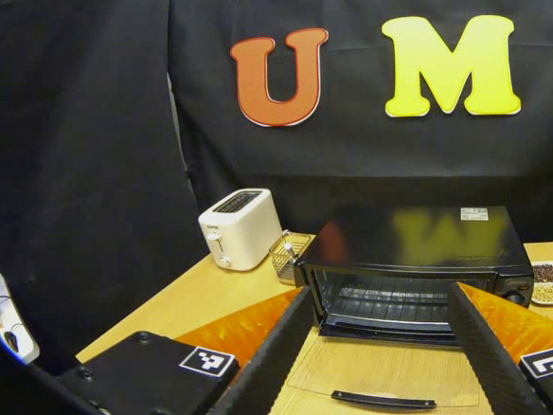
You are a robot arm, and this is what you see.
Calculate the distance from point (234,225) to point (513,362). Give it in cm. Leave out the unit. 61.7
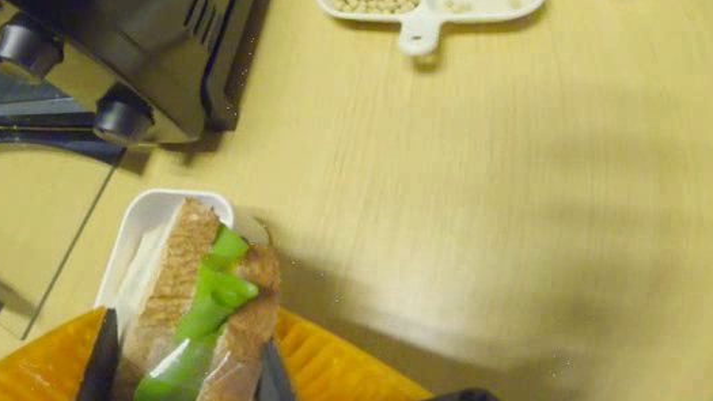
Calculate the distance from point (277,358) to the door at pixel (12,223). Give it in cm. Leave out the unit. 33.8
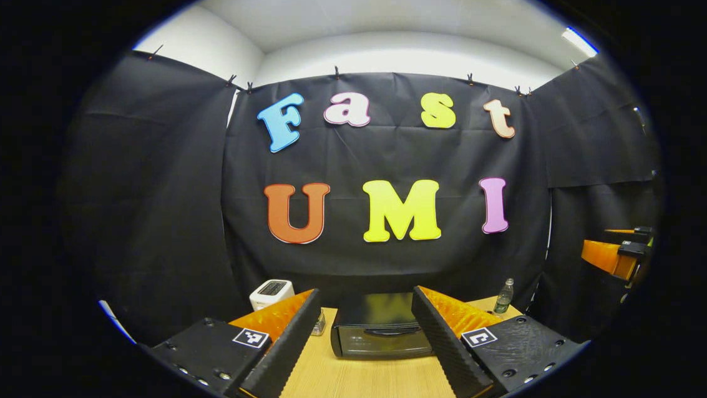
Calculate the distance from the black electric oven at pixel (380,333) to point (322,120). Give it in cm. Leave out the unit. 95.3
